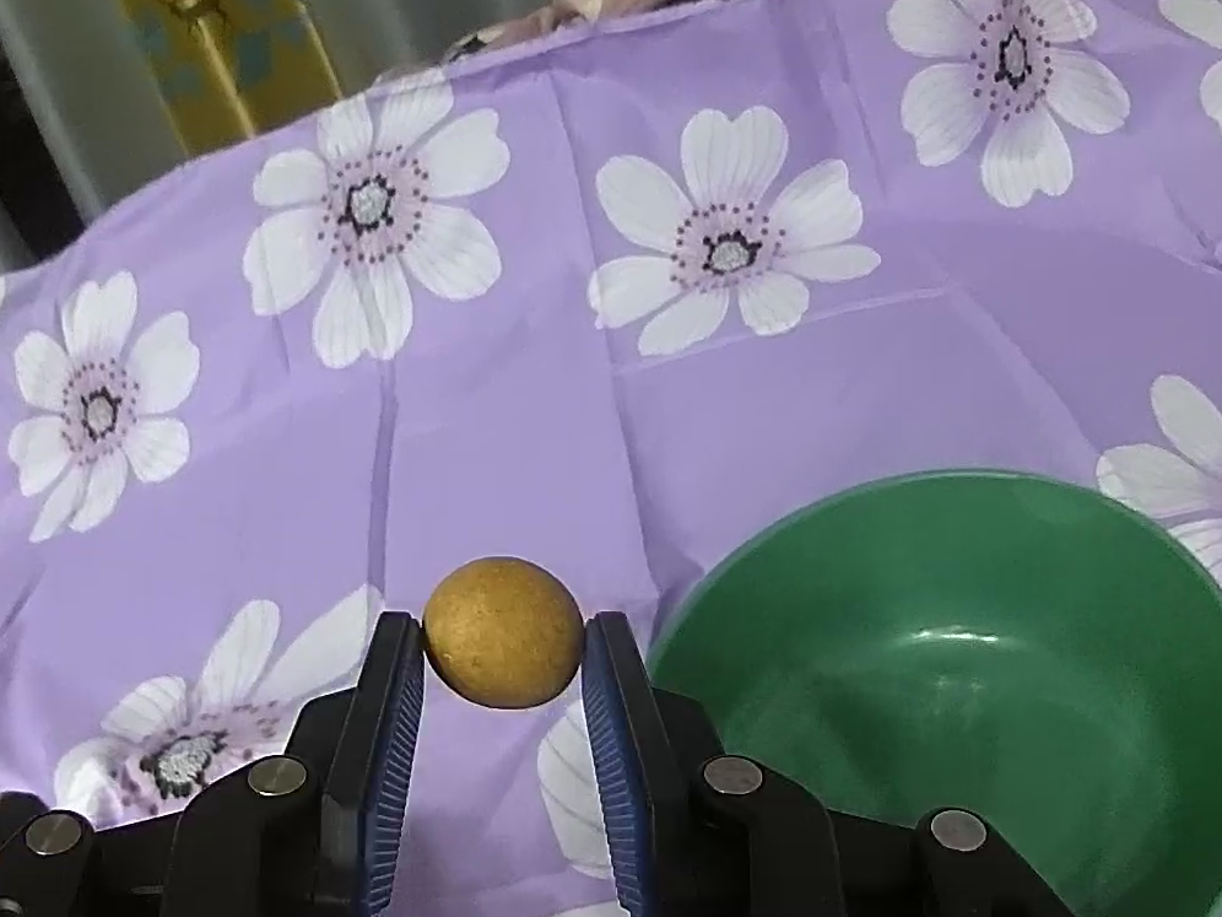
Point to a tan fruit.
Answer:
<501, 632>
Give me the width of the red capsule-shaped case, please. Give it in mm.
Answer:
Not in frame.
